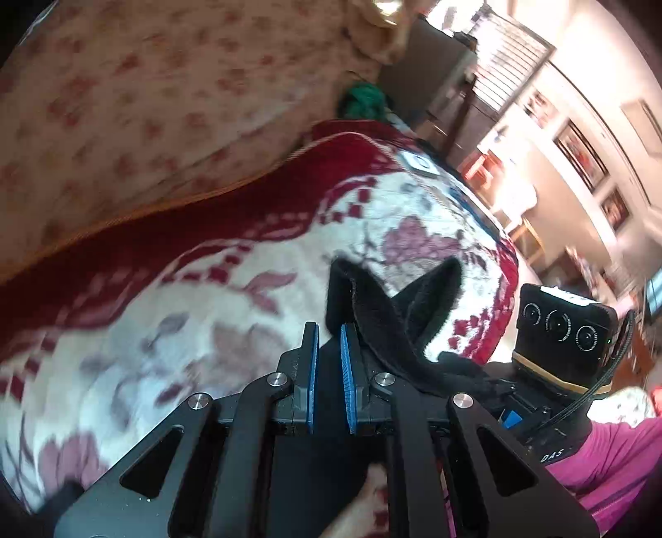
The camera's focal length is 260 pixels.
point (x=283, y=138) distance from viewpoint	16 inches
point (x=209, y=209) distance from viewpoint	13 inches
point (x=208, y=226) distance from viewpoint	13 inches
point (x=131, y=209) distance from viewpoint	9 inches
